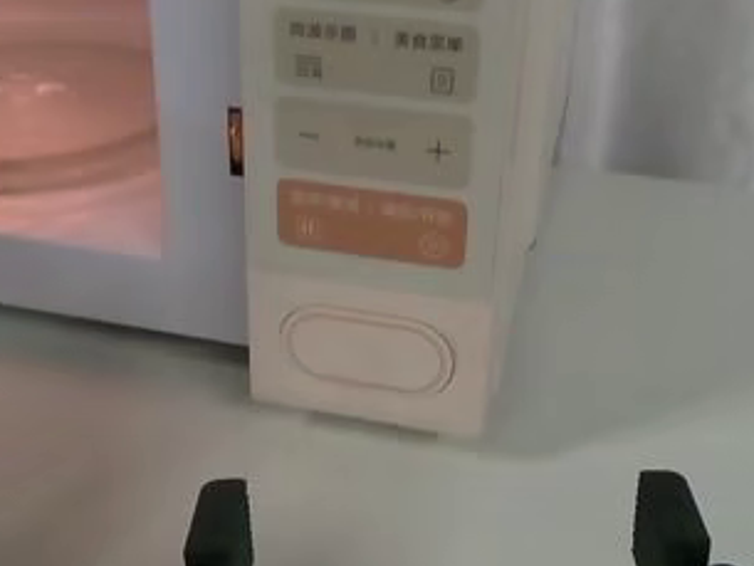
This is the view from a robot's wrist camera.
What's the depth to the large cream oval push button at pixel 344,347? Roughly 318 mm from the viewpoint.
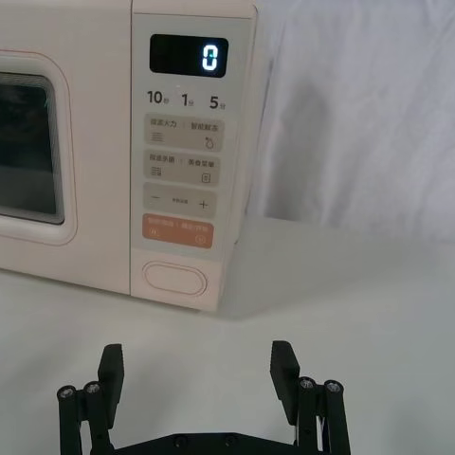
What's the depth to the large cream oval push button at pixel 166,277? Roughly 328 mm from the viewpoint.
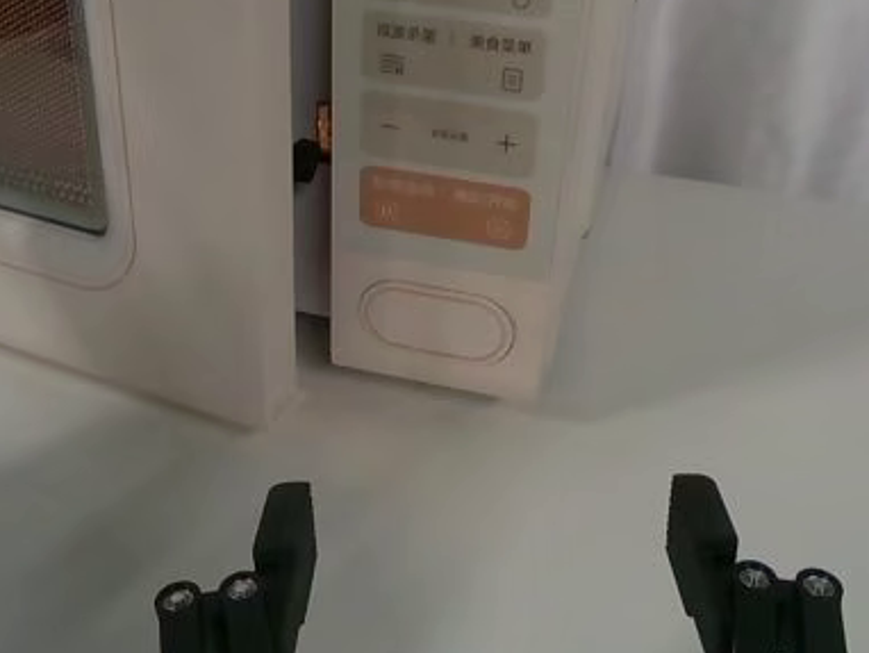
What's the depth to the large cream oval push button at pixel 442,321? Roughly 326 mm from the viewpoint.
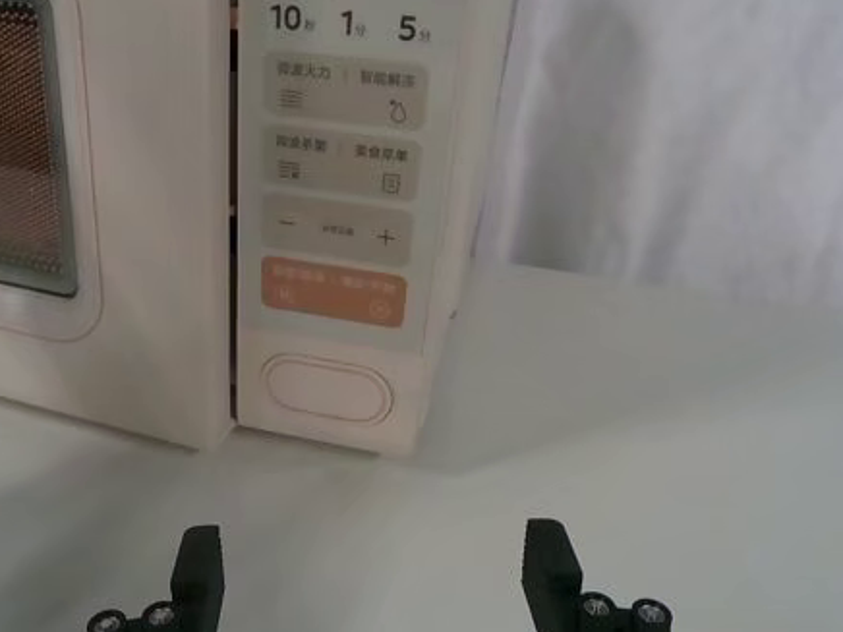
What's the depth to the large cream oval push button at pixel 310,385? Roughly 327 mm from the viewpoint.
